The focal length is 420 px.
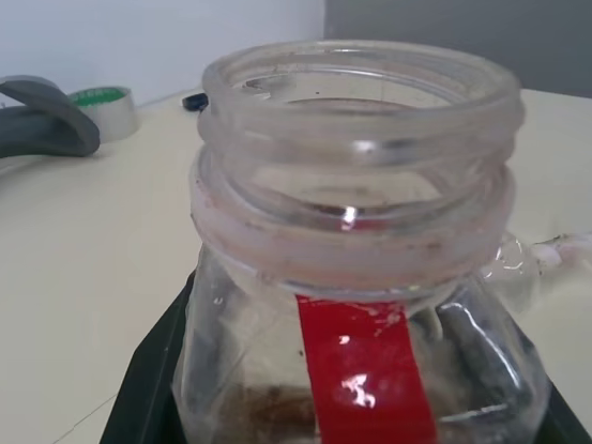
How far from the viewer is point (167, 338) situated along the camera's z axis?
0.073 metres

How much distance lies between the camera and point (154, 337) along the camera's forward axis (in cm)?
7.6

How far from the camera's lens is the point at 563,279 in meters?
0.274

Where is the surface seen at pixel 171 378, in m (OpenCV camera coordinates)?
(-0.020, 0.025, 0.065)

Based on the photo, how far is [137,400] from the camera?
6.1 cm

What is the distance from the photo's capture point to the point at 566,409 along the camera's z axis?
0.070 metres

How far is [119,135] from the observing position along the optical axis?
51.0cm

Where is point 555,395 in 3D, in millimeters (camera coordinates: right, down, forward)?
(44, 30, 73)

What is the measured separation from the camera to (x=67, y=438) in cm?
20.1

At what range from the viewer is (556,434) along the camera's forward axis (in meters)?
0.064

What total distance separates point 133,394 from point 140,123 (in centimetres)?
55.1

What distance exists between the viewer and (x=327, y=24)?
0.887 metres

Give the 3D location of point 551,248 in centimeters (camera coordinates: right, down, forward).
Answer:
(16.7, 1.8, 28.0)
